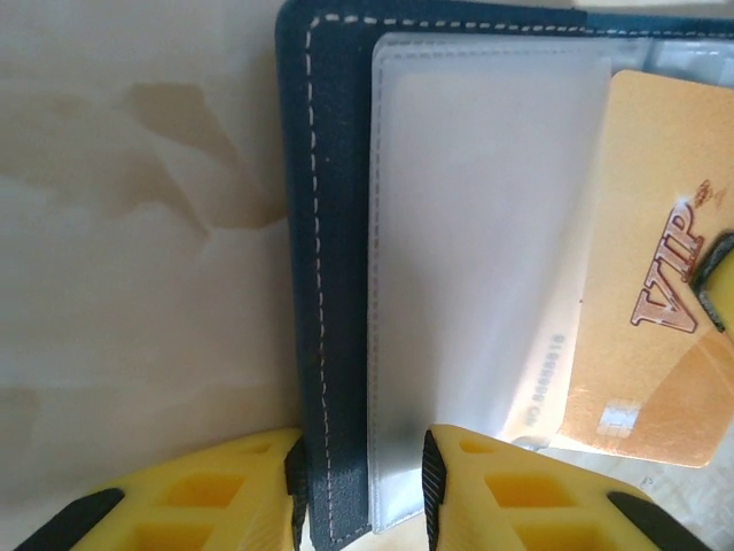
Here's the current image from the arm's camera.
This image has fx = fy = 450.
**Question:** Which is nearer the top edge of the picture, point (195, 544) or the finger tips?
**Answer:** the finger tips

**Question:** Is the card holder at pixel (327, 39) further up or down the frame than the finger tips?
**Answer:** up

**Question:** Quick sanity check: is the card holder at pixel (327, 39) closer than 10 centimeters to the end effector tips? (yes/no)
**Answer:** yes

